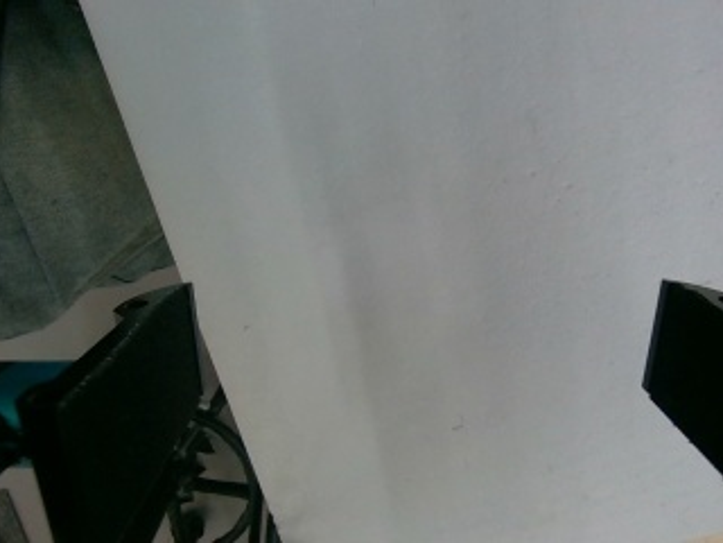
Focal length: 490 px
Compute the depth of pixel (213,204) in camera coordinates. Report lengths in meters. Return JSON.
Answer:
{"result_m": 0.193}
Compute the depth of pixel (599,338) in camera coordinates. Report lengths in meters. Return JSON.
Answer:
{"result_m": 0.212}
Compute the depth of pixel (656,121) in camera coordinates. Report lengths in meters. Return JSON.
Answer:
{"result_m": 0.190}
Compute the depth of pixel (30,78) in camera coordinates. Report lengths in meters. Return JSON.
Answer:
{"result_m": 0.268}
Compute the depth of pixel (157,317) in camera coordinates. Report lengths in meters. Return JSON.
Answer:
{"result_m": 0.082}
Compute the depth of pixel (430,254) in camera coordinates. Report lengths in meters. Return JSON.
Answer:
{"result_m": 0.201}
